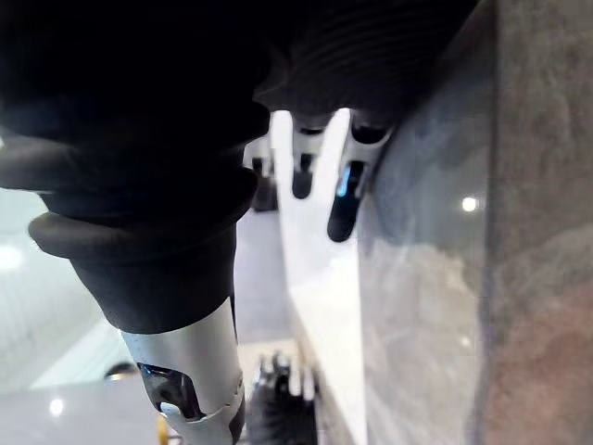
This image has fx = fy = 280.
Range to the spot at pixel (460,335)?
Close to 96 millimetres.
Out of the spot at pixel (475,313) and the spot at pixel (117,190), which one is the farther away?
The spot at pixel (475,313), by depth.
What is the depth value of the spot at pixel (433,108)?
I'd say 97 millimetres.
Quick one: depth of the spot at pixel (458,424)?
Close to 100 millimetres.
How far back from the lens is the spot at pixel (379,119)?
Depth: 101 millimetres.
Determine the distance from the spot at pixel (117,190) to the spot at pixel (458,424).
Roughly 130 millimetres.
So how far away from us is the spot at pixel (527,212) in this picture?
Looks like 82 millimetres.
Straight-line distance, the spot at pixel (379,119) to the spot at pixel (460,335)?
Estimated: 81 millimetres.
